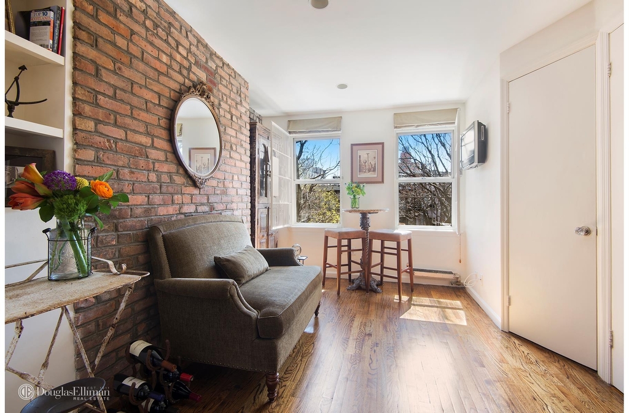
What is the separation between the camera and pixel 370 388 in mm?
1756

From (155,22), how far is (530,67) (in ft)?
9.44

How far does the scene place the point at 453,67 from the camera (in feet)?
9.66

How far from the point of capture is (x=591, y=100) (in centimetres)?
193

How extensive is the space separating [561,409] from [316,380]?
4.52ft

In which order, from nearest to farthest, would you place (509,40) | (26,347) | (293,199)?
(26,347)
(509,40)
(293,199)

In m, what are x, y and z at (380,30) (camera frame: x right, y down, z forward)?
(0.53, -1.42, 2.31)

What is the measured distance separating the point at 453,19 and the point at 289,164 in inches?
114

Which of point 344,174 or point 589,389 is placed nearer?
point 589,389

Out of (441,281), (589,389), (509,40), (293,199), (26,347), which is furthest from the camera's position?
(293,199)

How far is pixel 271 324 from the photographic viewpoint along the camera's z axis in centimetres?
162

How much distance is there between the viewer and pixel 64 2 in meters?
1.40

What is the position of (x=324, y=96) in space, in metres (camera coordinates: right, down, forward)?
(0.13, -1.44, 3.75)

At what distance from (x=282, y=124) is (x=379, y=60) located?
6.89 ft

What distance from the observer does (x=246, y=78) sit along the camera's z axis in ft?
10.6

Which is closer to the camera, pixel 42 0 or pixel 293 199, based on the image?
pixel 42 0

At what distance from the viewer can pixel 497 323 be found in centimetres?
263

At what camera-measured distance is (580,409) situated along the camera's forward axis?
1.59 meters

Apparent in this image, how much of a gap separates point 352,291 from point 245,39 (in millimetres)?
3001

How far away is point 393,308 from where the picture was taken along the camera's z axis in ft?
10.1

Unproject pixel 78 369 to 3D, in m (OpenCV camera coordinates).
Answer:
(-1.22, 0.84, 1.48)

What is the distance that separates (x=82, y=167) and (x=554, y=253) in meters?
3.14

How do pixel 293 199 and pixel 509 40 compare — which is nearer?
pixel 509 40
